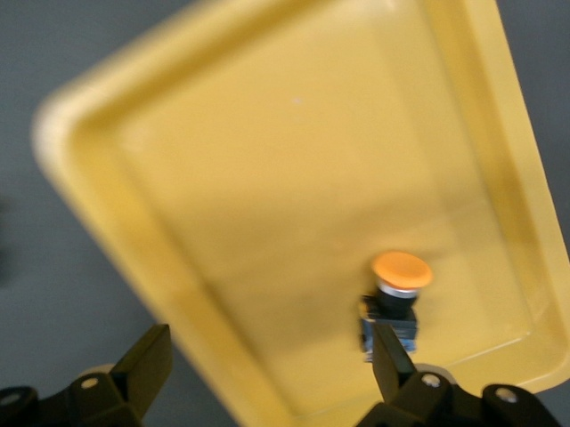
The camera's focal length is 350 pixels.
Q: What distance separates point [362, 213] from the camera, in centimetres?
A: 24.1 cm
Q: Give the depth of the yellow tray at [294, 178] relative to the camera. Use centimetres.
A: 23.3 cm
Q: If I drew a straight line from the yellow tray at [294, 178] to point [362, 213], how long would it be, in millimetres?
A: 54 mm
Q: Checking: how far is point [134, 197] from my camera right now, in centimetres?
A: 23.9 cm
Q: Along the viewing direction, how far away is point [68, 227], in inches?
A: 10.0 in
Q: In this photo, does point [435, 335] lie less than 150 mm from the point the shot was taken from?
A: no
